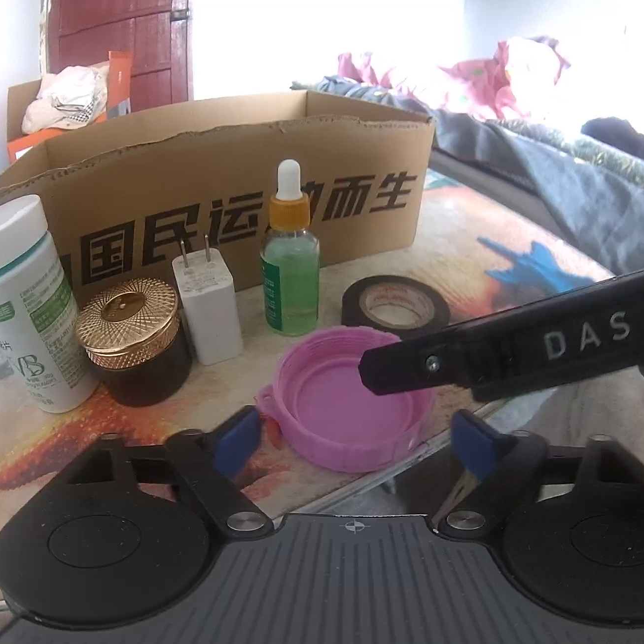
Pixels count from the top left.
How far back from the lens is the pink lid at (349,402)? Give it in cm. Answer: 16.1
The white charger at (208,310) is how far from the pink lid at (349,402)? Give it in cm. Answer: 7.7
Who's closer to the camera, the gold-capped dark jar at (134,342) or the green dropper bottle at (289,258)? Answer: gold-capped dark jar
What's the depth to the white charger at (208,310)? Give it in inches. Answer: 6.4
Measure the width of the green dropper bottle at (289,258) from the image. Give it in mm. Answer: 28
